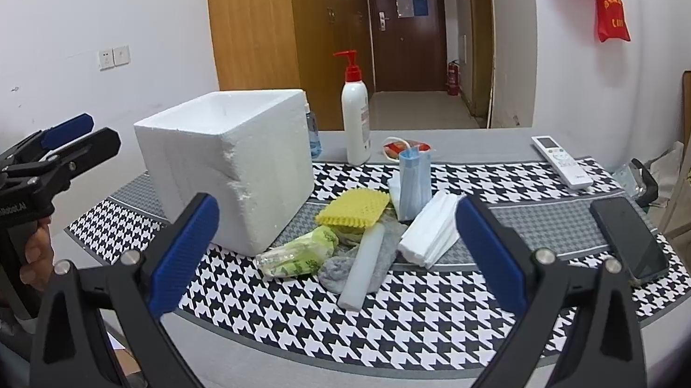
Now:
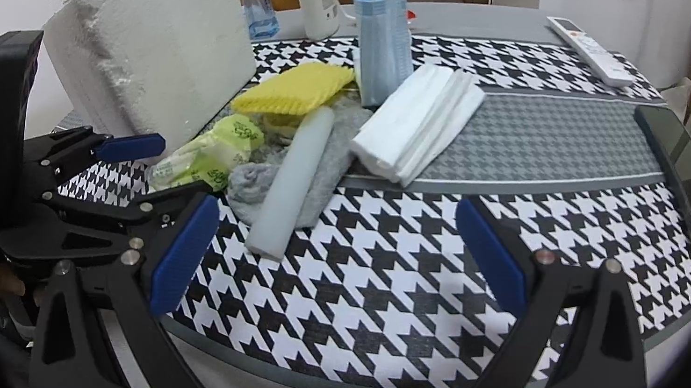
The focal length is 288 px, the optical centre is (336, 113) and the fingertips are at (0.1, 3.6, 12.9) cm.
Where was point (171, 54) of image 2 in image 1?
[272, 179]
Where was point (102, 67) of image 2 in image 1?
[231, 186]
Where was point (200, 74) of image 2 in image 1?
[286, 192]
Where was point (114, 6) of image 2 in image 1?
[244, 144]
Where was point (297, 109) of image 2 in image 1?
[364, 225]
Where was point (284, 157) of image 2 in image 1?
[356, 253]
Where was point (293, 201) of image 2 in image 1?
[365, 278]
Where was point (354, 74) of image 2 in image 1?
[390, 198]
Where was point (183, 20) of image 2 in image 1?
[279, 154]
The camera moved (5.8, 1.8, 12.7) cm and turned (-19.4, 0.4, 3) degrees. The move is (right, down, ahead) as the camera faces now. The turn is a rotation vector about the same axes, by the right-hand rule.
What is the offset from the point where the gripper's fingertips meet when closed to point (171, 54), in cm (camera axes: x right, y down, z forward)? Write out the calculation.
Match in image 1: (272, 179)
Lens distortion: too large to triangulate
Depth by eye ≈ 20.6 cm
Right of the camera ≈ -13.7 cm
Down from the camera ≈ -4.9 cm
Offset = (right, down, depth) - fingertips = (-13.7, -4.9, 20.6) - (0.1, 3.6, 12.9) = (-13.8, -8.5, 7.7) cm
Would closing now pinch that exact spot? no
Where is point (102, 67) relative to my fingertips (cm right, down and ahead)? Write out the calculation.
Match in image 1: (231, 186)
Lens distortion: too large to triangulate
Depth by eye ≈ 15.0 cm
Right of the camera ≈ -16.5 cm
Down from the camera ≈ -3.2 cm
Offset = (right, down, depth) - fingertips = (-16.5, -3.2, 15.0) - (0.1, 3.6, 12.9) = (-16.6, -6.8, 2.1) cm
Would closing now pinch that exact spot? no
